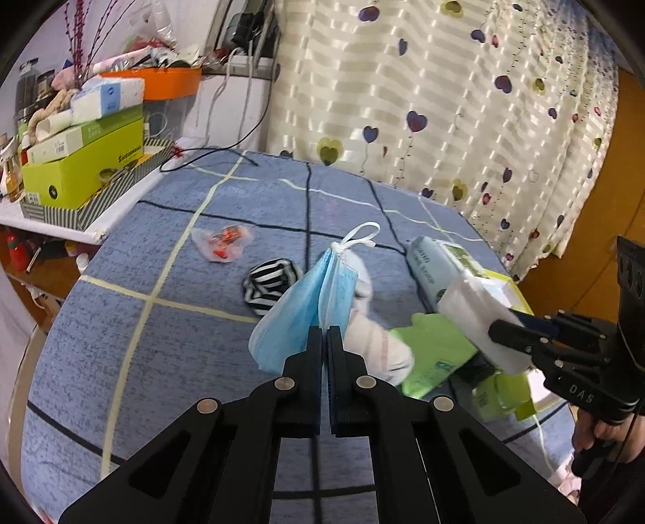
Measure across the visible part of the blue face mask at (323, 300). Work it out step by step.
Physical span: about 3.8 cm
Endpoints: (301, 279), (347, 323)
Span in the image = sqrt((347 - 301)^2 + (323 - 279)^2) = 64 px
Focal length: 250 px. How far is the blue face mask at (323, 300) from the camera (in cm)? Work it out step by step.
Distance = focal length * physical span / span in the image = 250 * 3.8 / 64 = 14.8 cm
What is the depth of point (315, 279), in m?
0.145
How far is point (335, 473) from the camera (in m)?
0.144
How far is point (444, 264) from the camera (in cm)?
31.0
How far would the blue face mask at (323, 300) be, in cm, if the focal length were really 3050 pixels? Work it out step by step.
Distance = focal length * physical span / span in the image = 3050 * 3.8 / 64 = 181.1 cm
